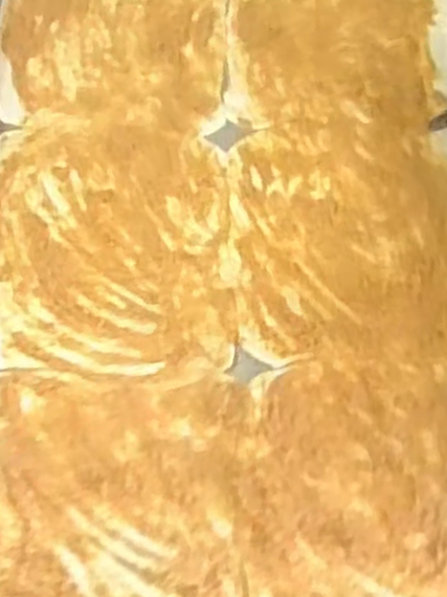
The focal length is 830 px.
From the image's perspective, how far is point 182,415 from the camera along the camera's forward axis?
21.88 inches

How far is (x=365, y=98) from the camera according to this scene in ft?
2.14

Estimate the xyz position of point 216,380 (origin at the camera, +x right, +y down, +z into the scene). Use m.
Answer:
(-0.005, 0.053, 0.564)

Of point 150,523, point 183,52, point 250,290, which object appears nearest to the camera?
point 150,523

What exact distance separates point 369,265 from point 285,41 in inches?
8.23

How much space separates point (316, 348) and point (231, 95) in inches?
8.67

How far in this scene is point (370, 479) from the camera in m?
0.54

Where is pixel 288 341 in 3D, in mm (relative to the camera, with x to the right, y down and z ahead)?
(44, 28, 577)

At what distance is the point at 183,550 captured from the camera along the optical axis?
0.52 metres

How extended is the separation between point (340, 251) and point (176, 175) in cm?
13.7

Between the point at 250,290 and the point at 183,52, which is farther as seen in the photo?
the point at 183,52

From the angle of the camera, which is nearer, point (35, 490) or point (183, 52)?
point (35, 490)

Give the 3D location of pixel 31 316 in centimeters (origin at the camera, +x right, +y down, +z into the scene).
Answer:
(-13.4, 1.2, 58.4)

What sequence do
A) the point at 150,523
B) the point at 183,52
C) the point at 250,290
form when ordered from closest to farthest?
the point at 150,523 < the point at 250,290 < the point at 183,52

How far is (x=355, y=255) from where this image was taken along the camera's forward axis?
1.967 feet

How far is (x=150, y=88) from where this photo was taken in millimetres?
664

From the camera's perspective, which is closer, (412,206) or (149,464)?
(149,464)

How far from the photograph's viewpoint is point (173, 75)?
665 mm

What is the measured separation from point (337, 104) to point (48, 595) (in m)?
0.41

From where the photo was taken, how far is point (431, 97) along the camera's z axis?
0.65 meters

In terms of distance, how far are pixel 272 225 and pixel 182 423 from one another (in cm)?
15.8

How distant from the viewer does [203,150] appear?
2.081 ft

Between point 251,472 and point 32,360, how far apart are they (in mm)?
164
